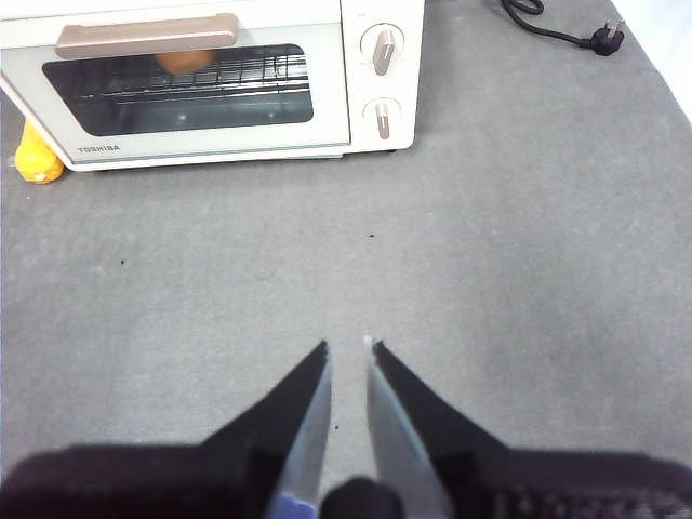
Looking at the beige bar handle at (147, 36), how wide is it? The beige bar handle at (147, 36): about 2.3 cm.
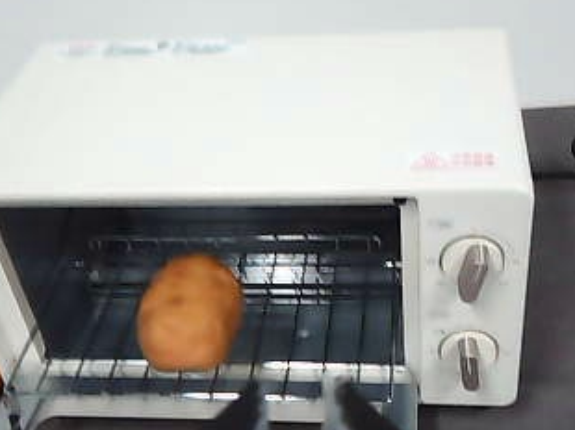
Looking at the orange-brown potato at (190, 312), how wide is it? The orange-brown potato at (190, 312): about 6.4 cm.
